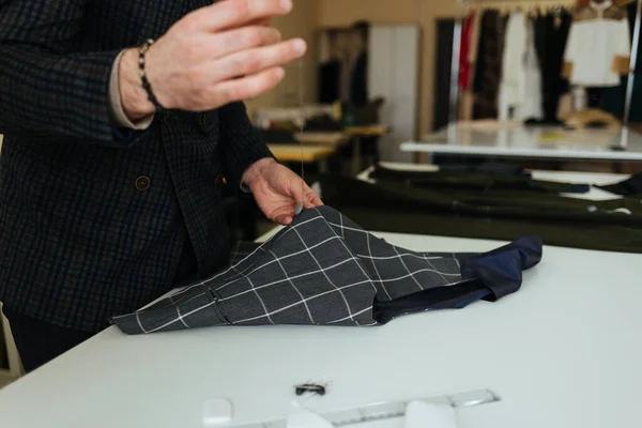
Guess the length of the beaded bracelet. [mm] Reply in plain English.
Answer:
Around 66 millimetres long.
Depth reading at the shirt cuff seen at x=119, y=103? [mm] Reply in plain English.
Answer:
Somewhere near 921 millimetres.
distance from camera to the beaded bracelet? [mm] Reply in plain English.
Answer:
Depth: 896 millimetres.
